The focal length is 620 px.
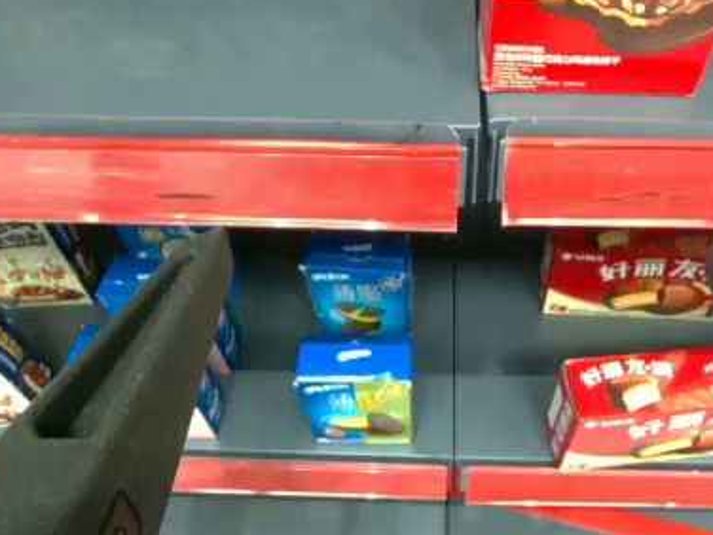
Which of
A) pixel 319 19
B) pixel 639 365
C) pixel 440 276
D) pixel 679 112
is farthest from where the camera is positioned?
pixel 440 276

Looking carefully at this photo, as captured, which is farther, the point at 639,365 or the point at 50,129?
the point at 639,365

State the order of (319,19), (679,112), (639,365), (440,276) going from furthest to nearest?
(440,276)
(639,365)
(319,19)
(679,112)

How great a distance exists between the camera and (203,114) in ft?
0.99

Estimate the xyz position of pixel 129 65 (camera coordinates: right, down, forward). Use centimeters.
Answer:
(-11.5, -10.4, 33.2)

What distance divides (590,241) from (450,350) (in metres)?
0.18

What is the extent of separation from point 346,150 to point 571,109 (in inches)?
4.14

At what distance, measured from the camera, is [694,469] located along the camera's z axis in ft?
1.74

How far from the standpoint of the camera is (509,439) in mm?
570

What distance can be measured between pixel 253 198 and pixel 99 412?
0.22 metres

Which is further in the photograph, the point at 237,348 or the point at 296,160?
the point at 237,348

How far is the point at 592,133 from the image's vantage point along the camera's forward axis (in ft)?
0.88

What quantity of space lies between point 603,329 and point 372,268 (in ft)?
0.87

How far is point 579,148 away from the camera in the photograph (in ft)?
0.88

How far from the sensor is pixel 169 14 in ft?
1.18

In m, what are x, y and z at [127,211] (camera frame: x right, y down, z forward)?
(-0.111, -0.028, 0.317)

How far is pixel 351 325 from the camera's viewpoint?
0.60 meters

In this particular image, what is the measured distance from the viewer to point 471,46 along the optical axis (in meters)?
0.32

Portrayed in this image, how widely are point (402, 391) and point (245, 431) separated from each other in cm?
16.3

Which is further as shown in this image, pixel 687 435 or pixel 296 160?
pixel 687 435

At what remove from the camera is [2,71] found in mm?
333

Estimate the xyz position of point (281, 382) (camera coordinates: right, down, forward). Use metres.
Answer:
(-0.070, 0.110, 0.607)

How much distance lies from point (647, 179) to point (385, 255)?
314mm
